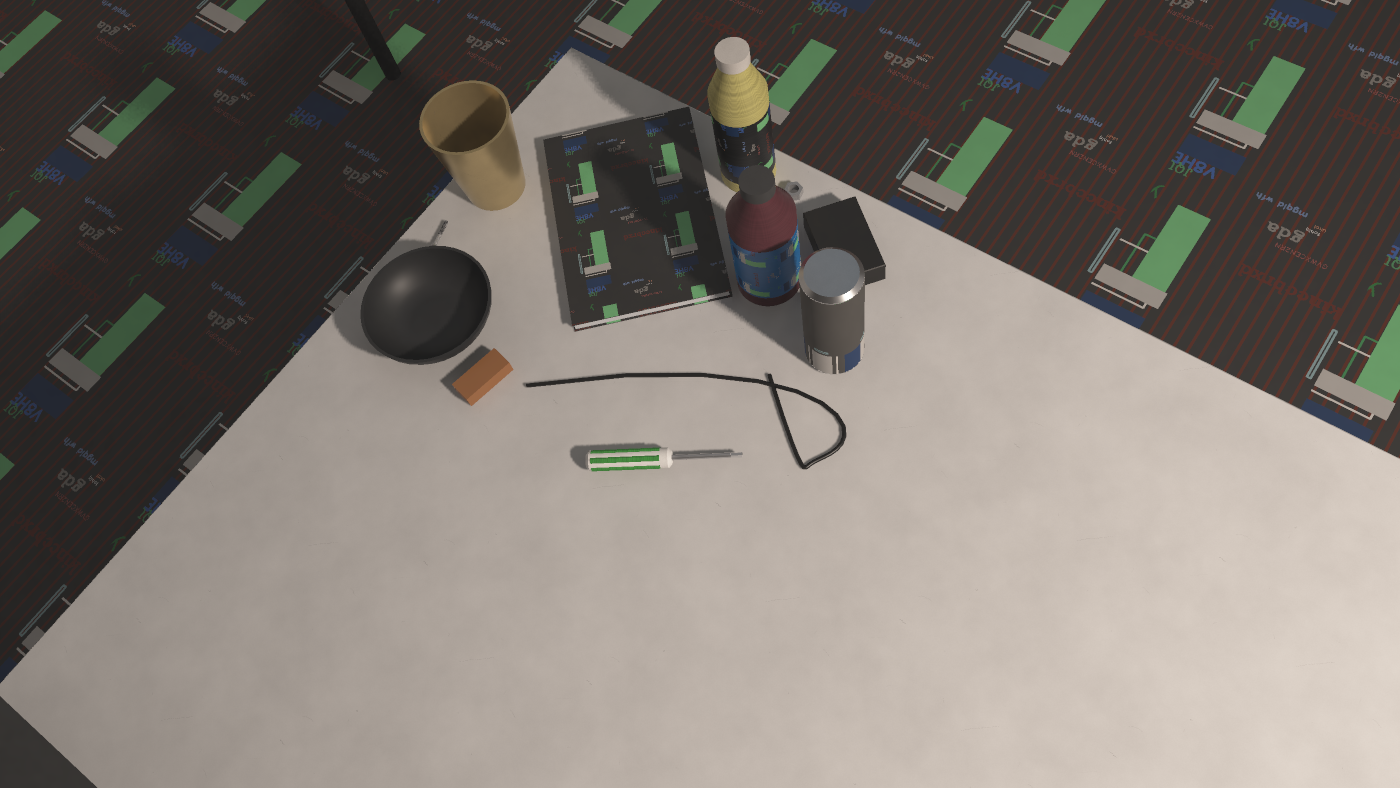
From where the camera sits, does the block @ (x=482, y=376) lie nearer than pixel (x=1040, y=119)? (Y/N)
Y.

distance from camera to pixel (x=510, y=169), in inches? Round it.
45

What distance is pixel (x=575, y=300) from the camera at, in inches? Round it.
44

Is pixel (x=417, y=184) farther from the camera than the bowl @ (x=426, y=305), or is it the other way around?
pixel (x=417, y=184)

